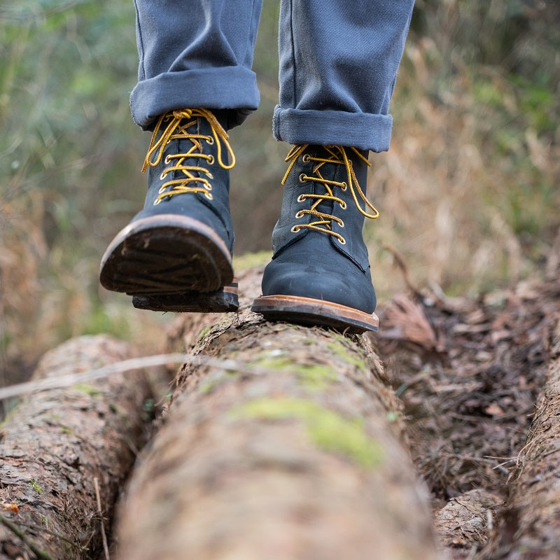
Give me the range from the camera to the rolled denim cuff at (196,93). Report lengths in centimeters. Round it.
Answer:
88
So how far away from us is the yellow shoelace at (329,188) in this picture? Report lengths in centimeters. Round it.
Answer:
95
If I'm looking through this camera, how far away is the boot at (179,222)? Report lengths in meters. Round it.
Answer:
0.81
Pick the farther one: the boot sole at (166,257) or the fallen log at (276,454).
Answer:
boot sole
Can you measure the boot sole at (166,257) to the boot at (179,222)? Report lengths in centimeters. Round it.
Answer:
3
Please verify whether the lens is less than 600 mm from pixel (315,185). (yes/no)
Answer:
no
